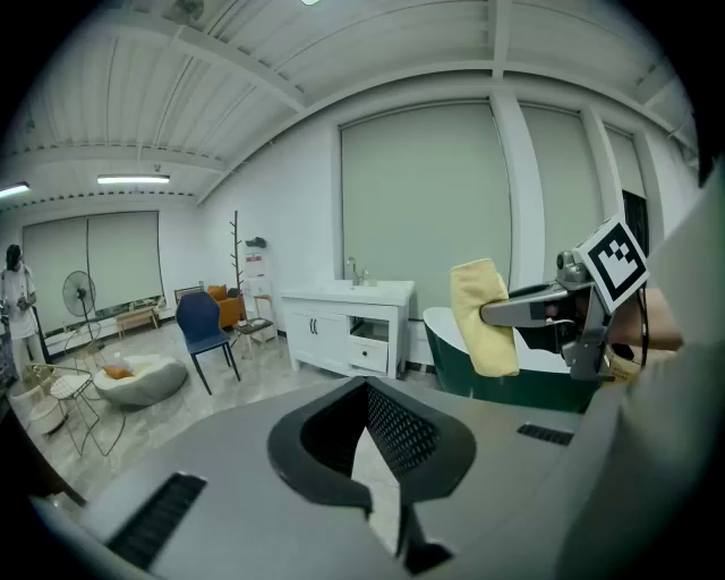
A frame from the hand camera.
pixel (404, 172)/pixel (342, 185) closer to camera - pixel (404, 172)
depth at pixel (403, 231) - 1.48 m
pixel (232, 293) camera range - 2.60 m
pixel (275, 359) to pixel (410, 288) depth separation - 0.45 m
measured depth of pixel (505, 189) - 1.05 m
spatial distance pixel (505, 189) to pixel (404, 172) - 0.90 m
